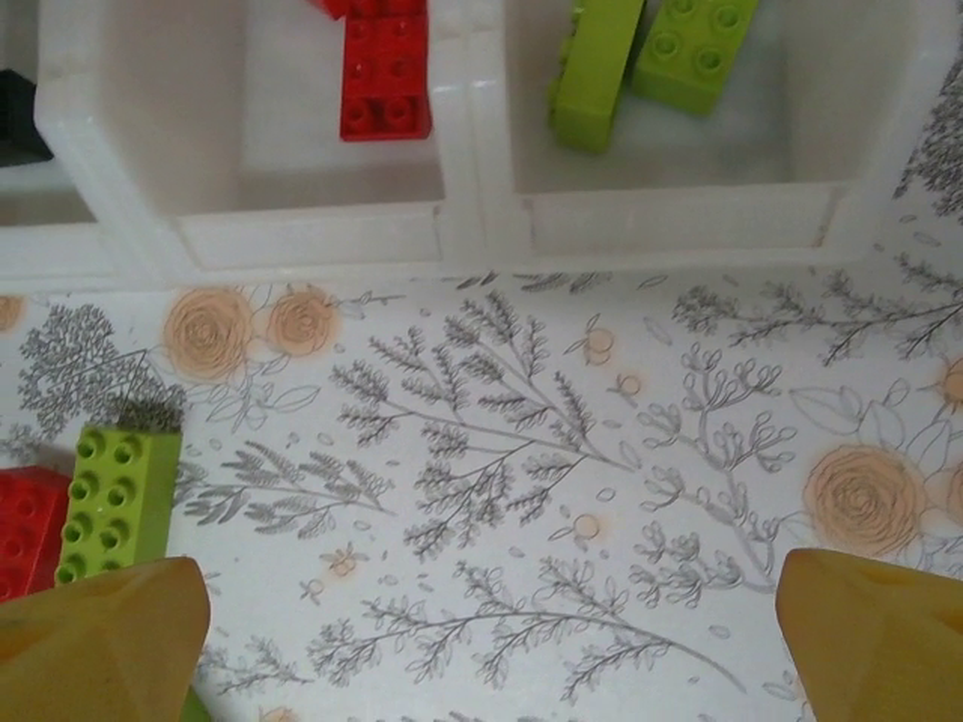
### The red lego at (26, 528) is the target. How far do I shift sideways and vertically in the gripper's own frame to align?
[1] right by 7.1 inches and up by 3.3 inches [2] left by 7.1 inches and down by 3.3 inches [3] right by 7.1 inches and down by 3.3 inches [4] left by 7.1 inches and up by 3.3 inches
2

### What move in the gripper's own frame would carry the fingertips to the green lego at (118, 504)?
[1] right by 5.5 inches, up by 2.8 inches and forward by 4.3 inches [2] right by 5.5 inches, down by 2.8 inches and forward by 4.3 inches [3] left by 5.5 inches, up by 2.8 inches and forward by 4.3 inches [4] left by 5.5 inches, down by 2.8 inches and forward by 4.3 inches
4

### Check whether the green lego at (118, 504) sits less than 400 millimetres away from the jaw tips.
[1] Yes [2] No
1

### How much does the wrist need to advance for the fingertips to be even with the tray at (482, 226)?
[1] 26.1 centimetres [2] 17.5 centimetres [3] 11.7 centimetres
3

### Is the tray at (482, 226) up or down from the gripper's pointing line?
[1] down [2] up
2

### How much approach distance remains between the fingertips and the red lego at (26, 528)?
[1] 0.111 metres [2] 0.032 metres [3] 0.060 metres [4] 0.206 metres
1

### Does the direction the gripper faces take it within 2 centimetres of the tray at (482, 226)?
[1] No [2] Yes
1

